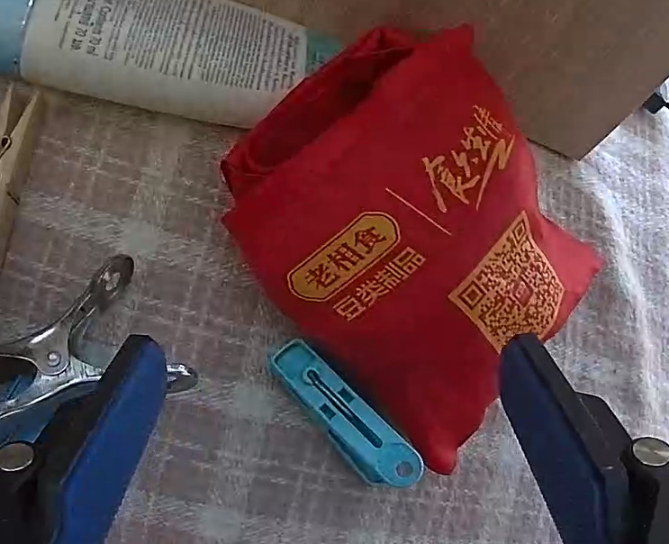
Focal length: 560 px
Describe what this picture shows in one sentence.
A folded red fabric bag with gold Chinese lettering and a QR code lies on a plaid cloth beside a small turquoise plastic tool, a metal clamp, a printed tube-like container and a cardboard box, with two blue-padded gripper fingers at the lower edges.
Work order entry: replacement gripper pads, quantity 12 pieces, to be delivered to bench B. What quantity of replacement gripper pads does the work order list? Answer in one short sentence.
The work order lists 12 pieces.
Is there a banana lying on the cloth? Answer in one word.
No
Along the viewing direction, how far away is the spot at pixel (x=464, y=58)? A rough figure will do. Tell me briefly.
Looks like 0.13 m.
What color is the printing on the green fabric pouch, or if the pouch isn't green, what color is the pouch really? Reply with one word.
Red
How far from the spot at pixel (x=447, y=385) is the red bag located at (x=405, y=231)? A rough figure will do. Tell me briefly.
It's about 0.04 m.
